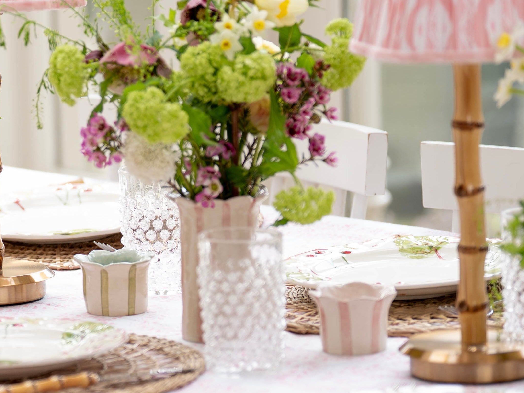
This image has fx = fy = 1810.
The 3D distance between the stacked plate at pixel [389, 264] and the flower arrangement at pixel [206, 78] comes to 38 centimetres.
The estimated length of the stacked plate at pixel [389, 264] is 20 centimetres.
The woven rattan placemat at pixel [397, 314] is at a depth of 156 centimetres.
